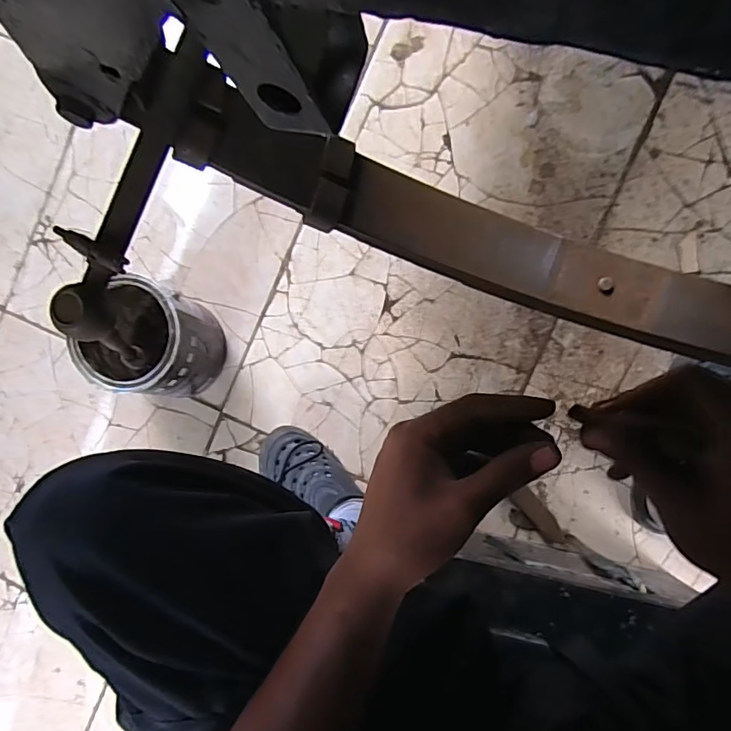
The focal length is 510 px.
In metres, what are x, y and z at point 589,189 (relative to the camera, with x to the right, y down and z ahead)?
(0.312, -0.237, 0.747)

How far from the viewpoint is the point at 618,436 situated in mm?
286

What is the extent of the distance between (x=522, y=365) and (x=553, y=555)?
27.2cm

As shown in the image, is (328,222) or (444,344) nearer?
(328,222)

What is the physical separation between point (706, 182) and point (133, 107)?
27.98 inches

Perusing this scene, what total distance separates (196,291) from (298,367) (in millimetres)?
199

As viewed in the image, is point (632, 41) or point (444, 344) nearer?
point (632, 41)

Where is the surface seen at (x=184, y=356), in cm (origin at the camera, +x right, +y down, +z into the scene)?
(-23.4, -0.6, 67.6)

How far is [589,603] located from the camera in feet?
1.57

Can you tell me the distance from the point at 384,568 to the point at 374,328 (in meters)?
0.54

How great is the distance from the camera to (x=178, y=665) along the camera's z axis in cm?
28.6

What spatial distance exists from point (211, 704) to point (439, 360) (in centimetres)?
55.2

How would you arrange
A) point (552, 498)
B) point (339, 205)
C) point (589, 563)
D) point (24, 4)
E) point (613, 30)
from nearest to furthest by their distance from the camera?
point (613, 30) → point (24, 4) → point (339, 205) → point (589, 563) → point (552, 498)

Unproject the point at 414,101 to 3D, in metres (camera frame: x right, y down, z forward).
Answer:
(0.072, -0.370, 0.800)

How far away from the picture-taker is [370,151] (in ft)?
2.63

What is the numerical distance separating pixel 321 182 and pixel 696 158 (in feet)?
1.87

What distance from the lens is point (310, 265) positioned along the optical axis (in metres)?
0.79

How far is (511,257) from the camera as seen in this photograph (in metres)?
0.49

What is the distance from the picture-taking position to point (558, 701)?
360 millimetres

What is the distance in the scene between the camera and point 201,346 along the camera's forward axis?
0.77 metres

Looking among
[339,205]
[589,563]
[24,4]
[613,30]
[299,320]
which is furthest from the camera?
[299,320]

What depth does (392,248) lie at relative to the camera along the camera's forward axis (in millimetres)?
482
